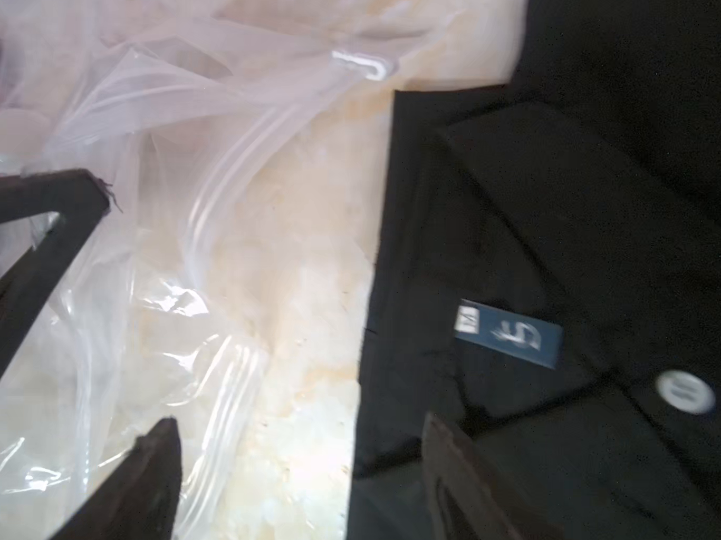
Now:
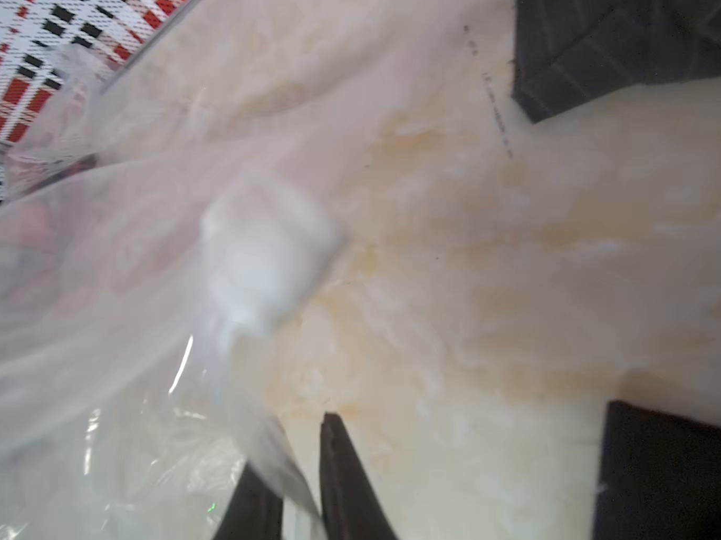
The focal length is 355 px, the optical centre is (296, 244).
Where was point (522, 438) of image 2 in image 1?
[356, 144]
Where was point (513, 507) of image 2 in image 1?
[351, 187]
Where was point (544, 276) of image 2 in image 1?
[368, 36]
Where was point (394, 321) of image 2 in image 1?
[279, 99]
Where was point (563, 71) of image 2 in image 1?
out of view
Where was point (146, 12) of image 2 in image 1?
out of view
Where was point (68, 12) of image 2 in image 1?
out of view
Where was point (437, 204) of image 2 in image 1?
[304, 5]
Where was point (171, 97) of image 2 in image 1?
out of view
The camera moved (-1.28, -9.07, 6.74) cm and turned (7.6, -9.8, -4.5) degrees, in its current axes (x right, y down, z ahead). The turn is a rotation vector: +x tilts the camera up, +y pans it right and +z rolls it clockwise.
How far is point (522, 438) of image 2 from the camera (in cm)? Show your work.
Match in image 1: (356, 144)
Lens distortion: small, but non-square pixels can throw off triangulation
Depth by eye ≈ 13.3 cm
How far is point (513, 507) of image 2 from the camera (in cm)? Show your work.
Match in image 1: (351, 187)
Lens distortion: small, but non-square pixels can throw off triangulation
Depth by eye ≈ 13.1 cm
